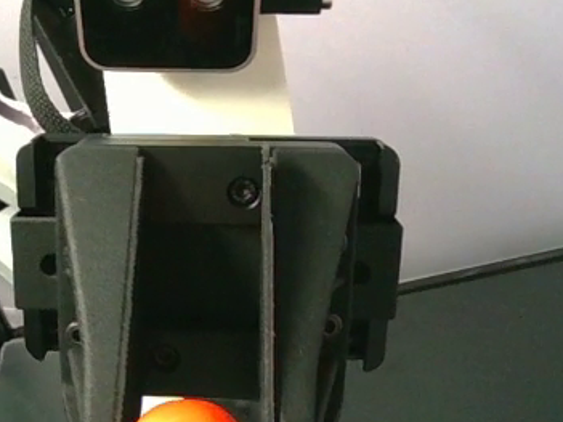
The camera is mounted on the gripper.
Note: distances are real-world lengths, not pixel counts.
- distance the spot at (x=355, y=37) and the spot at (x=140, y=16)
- approximately 54.5 cm
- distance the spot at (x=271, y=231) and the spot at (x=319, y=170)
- approximately 1.9 cm
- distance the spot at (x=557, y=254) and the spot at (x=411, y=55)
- approximately 26.2 cm
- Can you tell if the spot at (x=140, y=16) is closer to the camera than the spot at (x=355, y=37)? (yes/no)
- yes
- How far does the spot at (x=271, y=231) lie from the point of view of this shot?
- approximately 14.0 cm
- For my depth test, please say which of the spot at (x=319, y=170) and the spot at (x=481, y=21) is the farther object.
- the spot at (x=481, y=21)
